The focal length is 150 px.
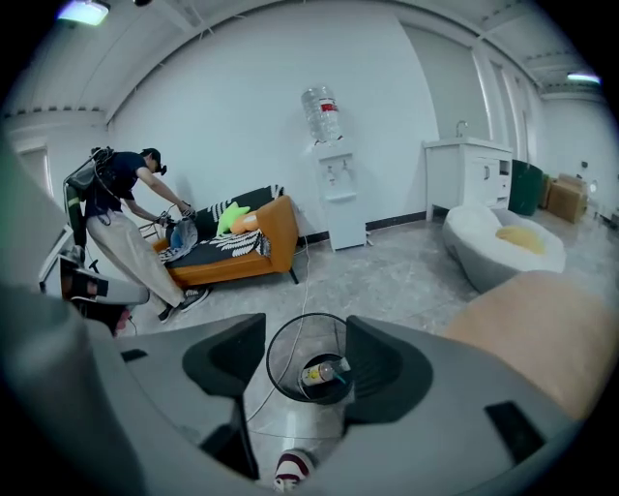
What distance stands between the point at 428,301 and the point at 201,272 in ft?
4.35

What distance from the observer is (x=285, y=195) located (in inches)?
50.03

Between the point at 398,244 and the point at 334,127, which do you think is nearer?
the point at 334,127

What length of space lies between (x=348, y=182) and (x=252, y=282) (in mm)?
1042

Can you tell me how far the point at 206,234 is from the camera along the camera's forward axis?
1.31m

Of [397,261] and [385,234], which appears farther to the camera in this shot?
[385,234]

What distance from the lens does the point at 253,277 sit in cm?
114.6

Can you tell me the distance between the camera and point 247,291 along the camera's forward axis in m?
1.00

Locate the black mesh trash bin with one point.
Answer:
(308,317)

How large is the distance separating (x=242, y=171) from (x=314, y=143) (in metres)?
0.69

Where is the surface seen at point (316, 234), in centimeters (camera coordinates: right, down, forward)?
(9.5, -10.3, 144.6)

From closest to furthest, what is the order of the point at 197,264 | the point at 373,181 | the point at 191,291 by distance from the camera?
the point at 197,264 → the point at 191,291 → the point at 373,181

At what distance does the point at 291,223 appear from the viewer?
1.13m

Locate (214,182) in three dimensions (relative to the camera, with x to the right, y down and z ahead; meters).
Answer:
(-0.906, -0.611, 1.221)

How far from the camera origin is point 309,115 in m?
0.87

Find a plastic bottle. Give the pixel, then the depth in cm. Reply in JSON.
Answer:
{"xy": [321, 371], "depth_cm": 37.1}

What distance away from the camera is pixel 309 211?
4.425 feet

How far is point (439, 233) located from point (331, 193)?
1.03 metres

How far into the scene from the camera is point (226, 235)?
3.375 feet
